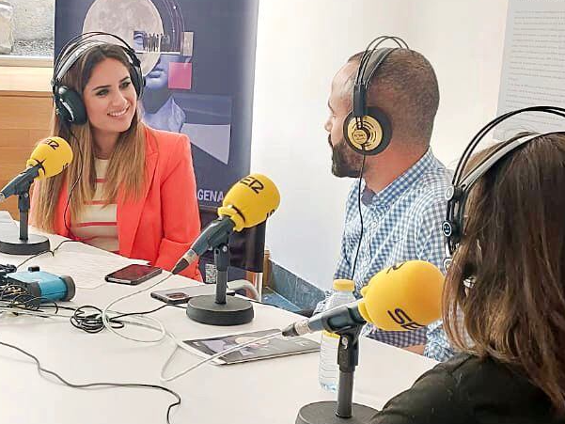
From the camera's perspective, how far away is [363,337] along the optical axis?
189 centimetres

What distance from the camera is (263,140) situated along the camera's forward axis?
16.0 ft

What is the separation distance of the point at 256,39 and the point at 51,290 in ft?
6.94

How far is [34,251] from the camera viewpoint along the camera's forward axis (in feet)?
7.85

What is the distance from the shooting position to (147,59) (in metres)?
3.91

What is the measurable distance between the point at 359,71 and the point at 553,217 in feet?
4.13

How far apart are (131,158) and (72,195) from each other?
184 mm

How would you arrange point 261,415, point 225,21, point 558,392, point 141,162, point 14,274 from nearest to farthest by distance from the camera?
1. point 558,392
2. point 261,415
3. point 14,274
4. point 141,162
5. point 225,21

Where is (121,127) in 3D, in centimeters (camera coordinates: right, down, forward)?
(-43, -23, 275)

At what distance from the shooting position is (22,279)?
198cm

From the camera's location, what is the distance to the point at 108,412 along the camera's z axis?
1.44 metres

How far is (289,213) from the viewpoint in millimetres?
4675

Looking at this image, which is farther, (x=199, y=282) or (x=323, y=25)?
(x=323, y=25)

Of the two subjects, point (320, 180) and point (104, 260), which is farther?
point (320, 180)

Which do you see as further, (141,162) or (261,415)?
(141,162)

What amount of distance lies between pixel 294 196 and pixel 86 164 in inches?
76.9

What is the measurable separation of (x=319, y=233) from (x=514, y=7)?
5.12 feet

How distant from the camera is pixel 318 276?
4.42 meters

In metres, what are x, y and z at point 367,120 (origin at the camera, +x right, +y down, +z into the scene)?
(0.17, -0.19, 2.23)

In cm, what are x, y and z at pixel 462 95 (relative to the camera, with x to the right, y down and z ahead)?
(57, -37, 342)

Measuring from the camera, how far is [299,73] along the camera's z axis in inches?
178

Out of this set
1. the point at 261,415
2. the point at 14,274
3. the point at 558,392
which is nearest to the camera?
the point at 558,392

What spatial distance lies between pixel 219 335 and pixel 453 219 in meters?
0.74
